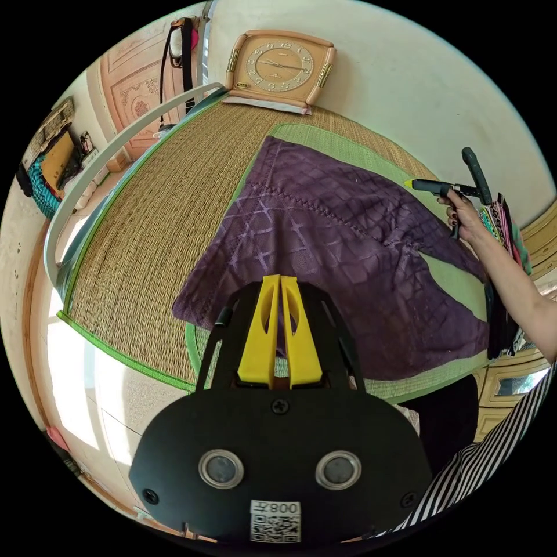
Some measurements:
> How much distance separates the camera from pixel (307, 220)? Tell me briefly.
10 in, roughly.
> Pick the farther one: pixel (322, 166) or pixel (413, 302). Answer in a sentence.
My answer is pixel (322, 166).
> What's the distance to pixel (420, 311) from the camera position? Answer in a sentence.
It's about 11 in away.
